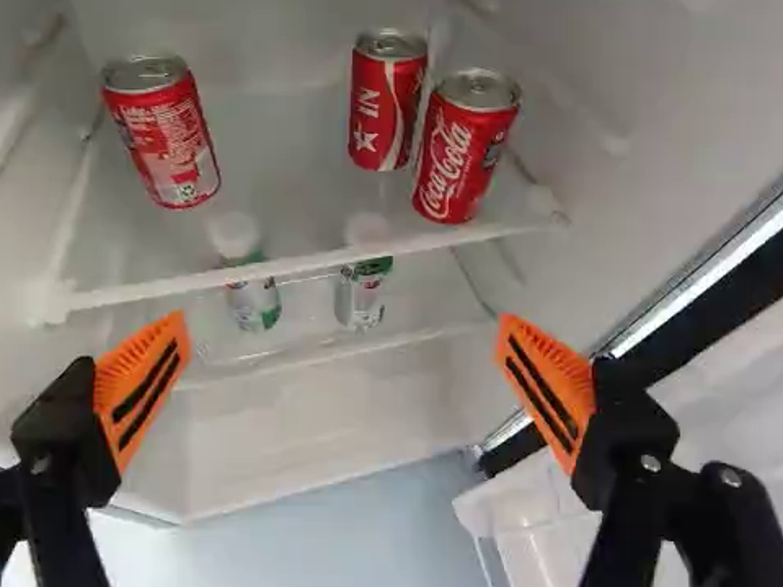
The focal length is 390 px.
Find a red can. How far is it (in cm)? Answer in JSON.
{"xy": [162, 137], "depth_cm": 25.9}
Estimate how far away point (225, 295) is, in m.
0.40
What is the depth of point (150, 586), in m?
0.45
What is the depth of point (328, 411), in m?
0.57
